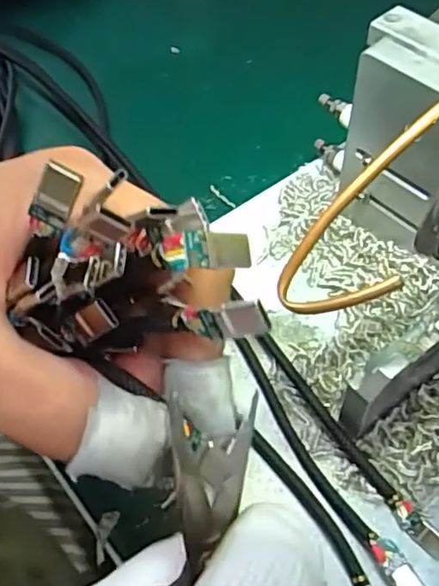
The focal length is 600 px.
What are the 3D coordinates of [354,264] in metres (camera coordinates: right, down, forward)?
(0.061, -0.013, 0.271)

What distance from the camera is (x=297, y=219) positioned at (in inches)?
11.40

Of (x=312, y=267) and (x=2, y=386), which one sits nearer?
(x=2, y=386)

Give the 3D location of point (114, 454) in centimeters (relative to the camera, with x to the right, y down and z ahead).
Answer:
(-2.3, 3.5, 12.9)

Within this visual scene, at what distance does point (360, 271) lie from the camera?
269 millimetres

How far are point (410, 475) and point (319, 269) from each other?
0.10m

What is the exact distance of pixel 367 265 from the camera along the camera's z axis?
269 mm

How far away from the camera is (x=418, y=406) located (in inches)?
8.58

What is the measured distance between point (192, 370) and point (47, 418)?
0.03m

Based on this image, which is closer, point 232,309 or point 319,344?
point 232,309

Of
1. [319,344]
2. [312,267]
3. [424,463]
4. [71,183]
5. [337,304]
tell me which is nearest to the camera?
[71,183]

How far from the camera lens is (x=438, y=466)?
212mm

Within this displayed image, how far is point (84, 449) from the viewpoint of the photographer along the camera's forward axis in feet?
0.42

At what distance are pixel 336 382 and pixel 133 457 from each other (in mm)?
119

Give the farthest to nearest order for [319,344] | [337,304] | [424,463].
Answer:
1. [319,344]
2. [424,463]
3. [337,304]

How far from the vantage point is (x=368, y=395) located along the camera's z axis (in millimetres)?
194

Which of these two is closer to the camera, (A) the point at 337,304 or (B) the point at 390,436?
(A) the point at 337,304

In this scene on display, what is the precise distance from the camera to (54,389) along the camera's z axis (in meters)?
0.13

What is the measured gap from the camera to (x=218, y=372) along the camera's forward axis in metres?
0.14

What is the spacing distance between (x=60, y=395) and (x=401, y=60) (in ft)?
0.56

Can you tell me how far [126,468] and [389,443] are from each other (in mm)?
116

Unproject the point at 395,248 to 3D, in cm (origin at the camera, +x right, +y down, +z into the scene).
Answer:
(7.9, -2.0, 26.9)

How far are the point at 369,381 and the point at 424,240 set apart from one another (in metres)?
0.05
